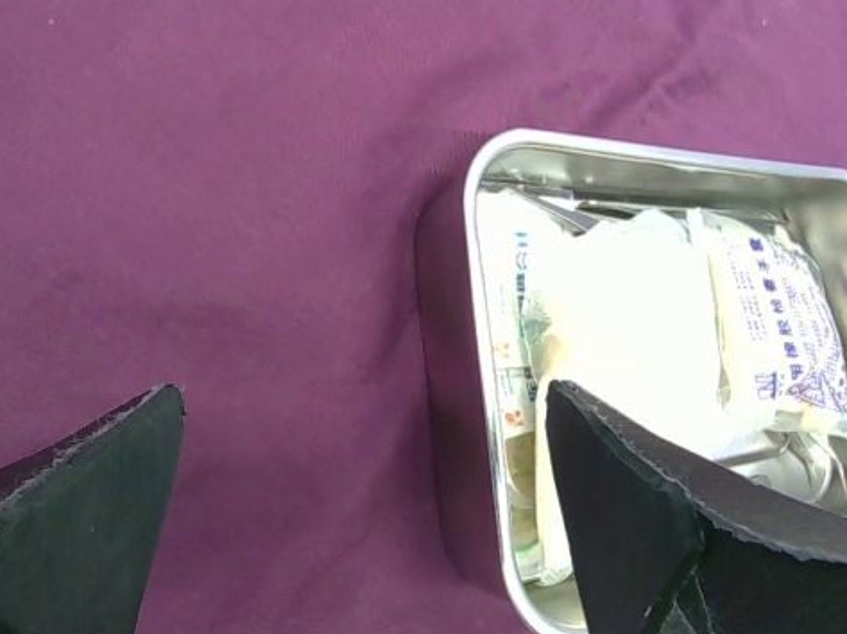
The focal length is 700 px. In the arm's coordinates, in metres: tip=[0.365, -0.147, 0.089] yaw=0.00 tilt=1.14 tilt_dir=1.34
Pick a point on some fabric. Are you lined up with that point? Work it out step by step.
Fabric: pixel (151, 94)
Going straight down, the gripper lands at: (266, 412)
Offset right in the picture ≈ -0.042 m
Offset up in the picture ≈ 0.096 m
Picture right, in the arm's axes = (cos(yaw), sin(yaw)) = (cos(0.00), sin(0.00)) = (1.000, 0.000)
Picture up, in the arm's axes = (-sin(yaw), cos(yaw)) = (0.000, 1.000)
Move = offset right × picture right + offset up × picture up = -0.042 × (1.000, 0.000) + 0.096 × (0.000, 1.000) = (-0.042, 0.096) m
Target = tip + move = (0.365, -0.147) + (-0.042, 0.096) = (0.323, -0.051) m
Distance to move = √((-0.042)² + 0.096²) = 0.105 m
Lined up (within 0.02 m)? 0.105 ≥ 0.02, so no
